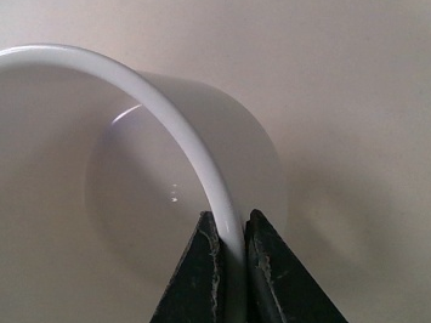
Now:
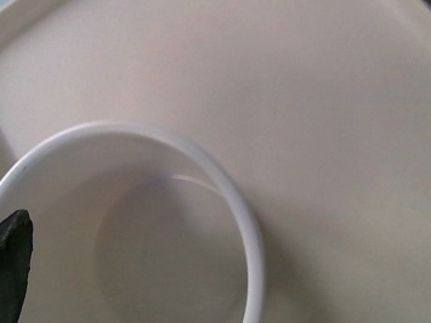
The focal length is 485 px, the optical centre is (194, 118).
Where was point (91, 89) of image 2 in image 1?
hidden
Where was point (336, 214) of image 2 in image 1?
[309, 154]
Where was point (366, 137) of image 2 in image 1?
[329, 66]
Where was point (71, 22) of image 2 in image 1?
out of view
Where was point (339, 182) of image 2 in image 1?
[307, 119]
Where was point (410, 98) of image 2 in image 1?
[372, 15]
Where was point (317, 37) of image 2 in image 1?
out of view
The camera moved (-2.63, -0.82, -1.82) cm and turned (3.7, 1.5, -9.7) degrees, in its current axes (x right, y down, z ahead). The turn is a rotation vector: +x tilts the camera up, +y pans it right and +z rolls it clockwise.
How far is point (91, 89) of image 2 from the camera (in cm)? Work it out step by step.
Match in image 1: hidden, so can't triangulate
Depth ≈ 25.2 cm
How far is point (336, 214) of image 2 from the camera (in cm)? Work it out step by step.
Match in image 1: (309, 154)
Lens distortion: small
With the camera's turn undone = (309, 154) rotated by (-3.7, -1.5, 9.7) degrees = (286, 203)
Disparity in x = 286 − 336 = -50 px
Pixels from centre = 286 − 194 = 92 px
Depth = (focal length × move right − pixels from centre × move ahead) / disparity = (485 × (-2.63) − 92 × (-1.82)) / (-50) = (-1275.55 − (-167.44)) / (-50) = -1108.11 / (-50) = 22.2 cm
